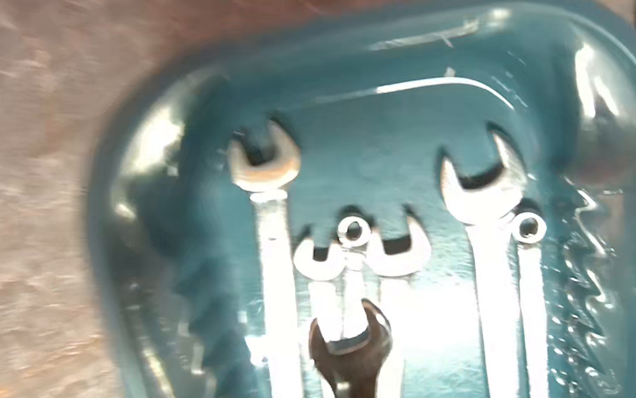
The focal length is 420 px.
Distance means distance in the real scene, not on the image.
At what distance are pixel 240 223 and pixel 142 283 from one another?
55 millimetres

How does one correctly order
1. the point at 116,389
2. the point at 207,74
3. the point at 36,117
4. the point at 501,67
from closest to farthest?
the point at 207,74 → the point at 501,67 → the point at 36,117 → the point at 116,389

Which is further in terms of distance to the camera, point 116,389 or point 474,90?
point 116,389

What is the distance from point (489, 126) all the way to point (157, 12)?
0.452 ft

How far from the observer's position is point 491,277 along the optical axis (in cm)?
18.3

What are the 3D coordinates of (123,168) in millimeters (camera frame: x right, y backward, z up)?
(-50, -118, 7)

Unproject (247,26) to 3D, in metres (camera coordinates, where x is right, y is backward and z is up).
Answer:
(-0.026, -0.171, 0.063)

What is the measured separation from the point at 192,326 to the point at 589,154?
0.504 ft

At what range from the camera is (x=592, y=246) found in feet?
0.498

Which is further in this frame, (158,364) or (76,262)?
(76,262)

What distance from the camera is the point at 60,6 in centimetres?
17.3

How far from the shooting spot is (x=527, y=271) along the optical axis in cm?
18.1

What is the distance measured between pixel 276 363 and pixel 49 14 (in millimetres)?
160

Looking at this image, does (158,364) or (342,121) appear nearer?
(158,364)

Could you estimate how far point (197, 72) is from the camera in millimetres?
111

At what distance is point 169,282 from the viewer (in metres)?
0.147

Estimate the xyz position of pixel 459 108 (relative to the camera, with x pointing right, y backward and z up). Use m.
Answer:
(0.058, -0.170, 0.034)

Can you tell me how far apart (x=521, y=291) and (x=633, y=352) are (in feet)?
0.163

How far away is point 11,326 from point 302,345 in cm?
13.0

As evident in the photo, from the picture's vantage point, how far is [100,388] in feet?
0.677

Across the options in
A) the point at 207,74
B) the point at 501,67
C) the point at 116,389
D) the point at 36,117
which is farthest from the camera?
the point at 116,389

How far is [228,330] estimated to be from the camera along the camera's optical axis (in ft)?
0.598

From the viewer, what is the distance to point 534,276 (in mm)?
180
